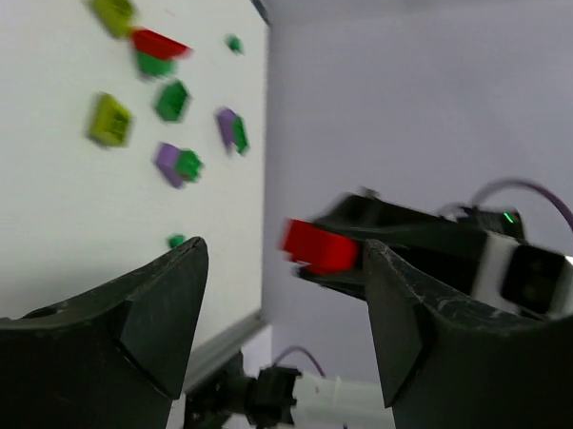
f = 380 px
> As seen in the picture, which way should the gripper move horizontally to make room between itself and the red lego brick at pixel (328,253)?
left
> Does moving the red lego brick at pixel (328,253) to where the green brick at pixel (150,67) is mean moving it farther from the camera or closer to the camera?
farther
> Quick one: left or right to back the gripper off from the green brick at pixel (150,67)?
right
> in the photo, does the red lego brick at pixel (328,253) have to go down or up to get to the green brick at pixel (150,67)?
up
